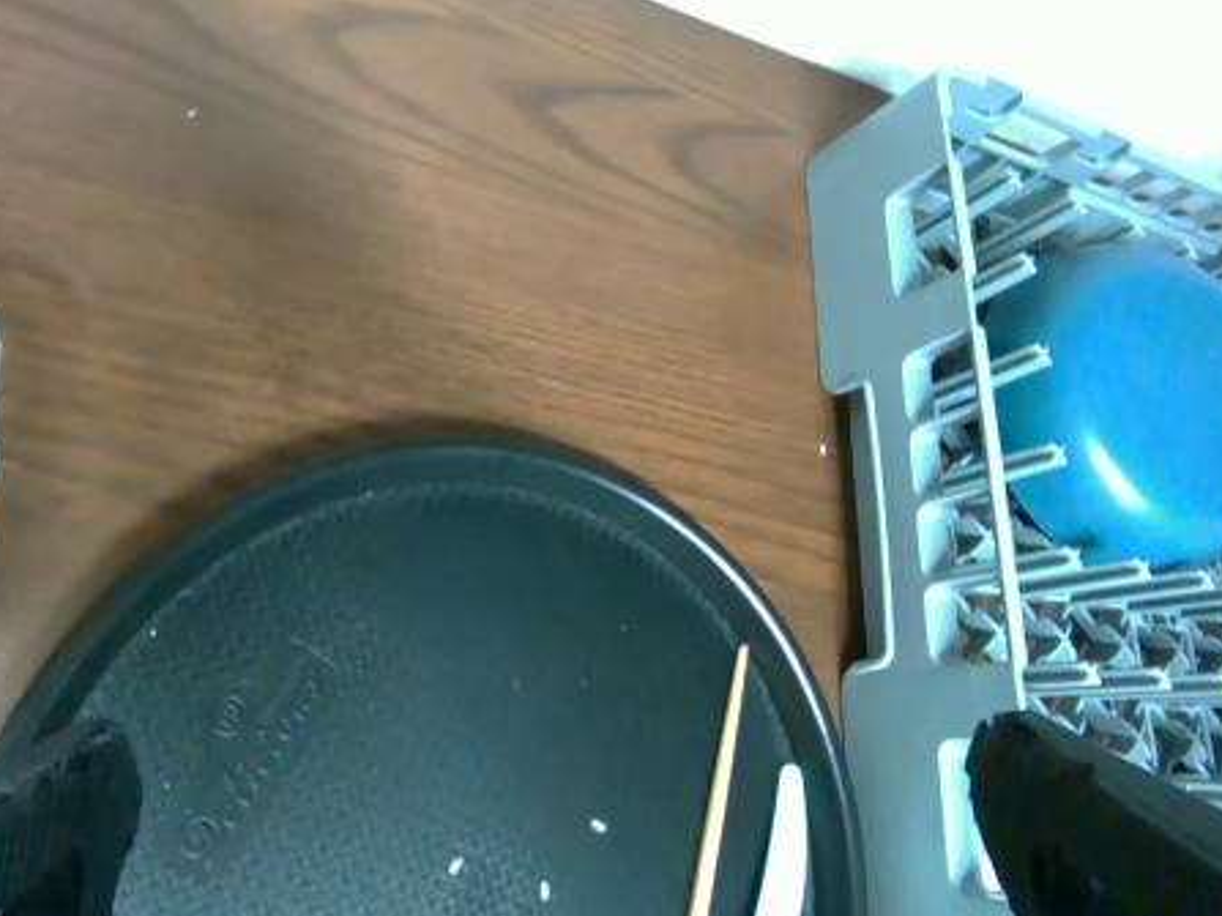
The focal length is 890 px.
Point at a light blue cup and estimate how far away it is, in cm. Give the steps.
Pixel: (1157, 400)
Edge pixels: (1120, 249), (1166, 563)
Apparent size = √((1166 − 1120)² + (563 − 249)²) = 317 px
Actual size ≈ 17.3 cm
Depth = focal length × actual size ÷ apparent size = 890 × 17.3 ÷ 317 = 48.6 cm
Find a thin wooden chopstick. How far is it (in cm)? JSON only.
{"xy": [736, 687], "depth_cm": 42.2}
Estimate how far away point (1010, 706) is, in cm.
37.0
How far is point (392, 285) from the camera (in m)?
0.407
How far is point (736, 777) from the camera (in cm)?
40.9
